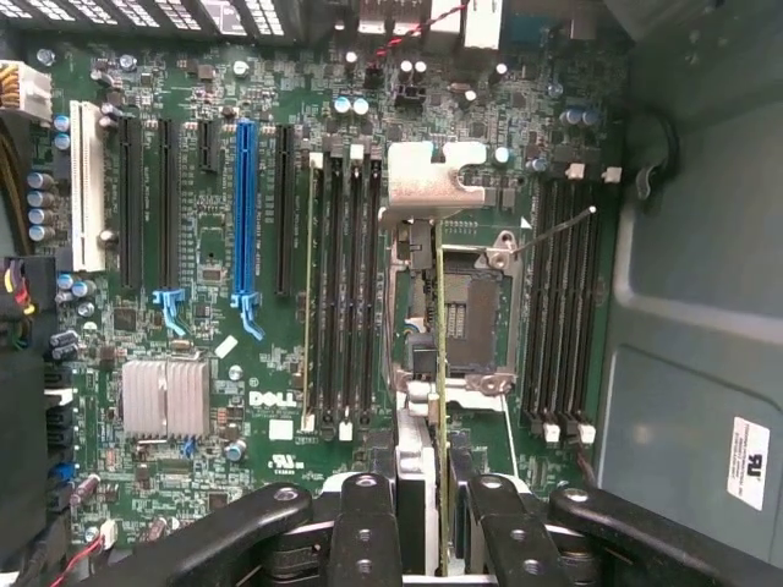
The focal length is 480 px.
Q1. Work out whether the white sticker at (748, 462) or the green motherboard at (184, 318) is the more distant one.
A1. Of the white sticker at (748, 462) and the green motherboard at (184, 318), the one sitting further away is the green motherboard.

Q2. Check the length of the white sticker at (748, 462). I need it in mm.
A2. Judging from the image, the white sticker at (748, 462) is about 30 millimetres long.

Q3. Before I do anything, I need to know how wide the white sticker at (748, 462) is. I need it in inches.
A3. To fit around the white sticker at (748, 462), the fingers should spread 0.5 inches.

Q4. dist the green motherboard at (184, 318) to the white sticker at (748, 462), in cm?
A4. The estimated distance from the white sticker at (748, 462) to the green motherboard at (184, 318) is 26.8 centimetres.

